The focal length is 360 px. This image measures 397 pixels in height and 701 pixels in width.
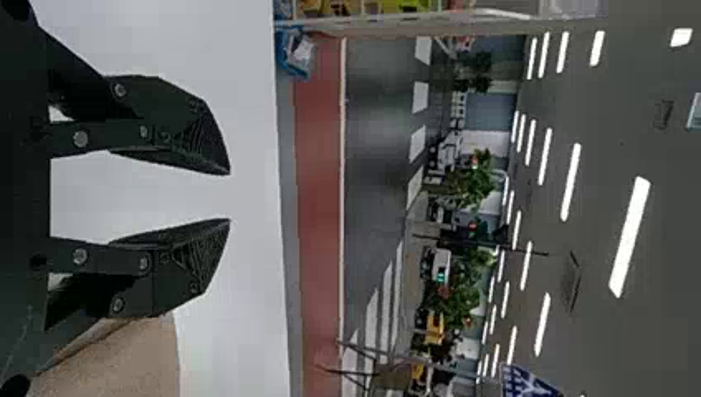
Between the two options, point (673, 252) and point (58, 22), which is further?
point (673, 252)

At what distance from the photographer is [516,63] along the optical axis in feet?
37.83

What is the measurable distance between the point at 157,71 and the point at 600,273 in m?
5.05

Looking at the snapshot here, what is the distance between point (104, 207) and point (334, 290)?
3266mm

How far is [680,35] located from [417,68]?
12.776 ft

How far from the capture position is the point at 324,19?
133.1 cm

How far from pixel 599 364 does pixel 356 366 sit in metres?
2.71

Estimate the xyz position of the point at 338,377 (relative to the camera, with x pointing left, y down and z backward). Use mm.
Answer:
(130, 1865, -3672)

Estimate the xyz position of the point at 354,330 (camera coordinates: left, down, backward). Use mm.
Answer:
(-45, 1530, -4111)

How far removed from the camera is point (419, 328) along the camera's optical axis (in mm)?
8343

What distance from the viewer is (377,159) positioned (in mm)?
4443

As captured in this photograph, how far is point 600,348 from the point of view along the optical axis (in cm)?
393.3

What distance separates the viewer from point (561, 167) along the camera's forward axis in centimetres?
642.6

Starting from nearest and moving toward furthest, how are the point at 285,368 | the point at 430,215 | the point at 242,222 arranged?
the point at 242,222
the point at 285,368
the point at 430,215

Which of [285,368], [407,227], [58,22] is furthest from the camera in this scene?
[407,227]

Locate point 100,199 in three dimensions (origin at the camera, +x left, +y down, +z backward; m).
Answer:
(0.194, 0.002, -0.274)

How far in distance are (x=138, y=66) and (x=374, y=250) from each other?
4435 millimetres

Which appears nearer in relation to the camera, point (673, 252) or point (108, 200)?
point (108, 200)

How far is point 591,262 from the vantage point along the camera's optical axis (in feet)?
14.74

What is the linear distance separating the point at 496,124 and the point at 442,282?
5.87m

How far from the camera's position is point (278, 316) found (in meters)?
0.58

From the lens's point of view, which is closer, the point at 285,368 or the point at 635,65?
the point at 285,368

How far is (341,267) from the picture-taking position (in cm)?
350.0
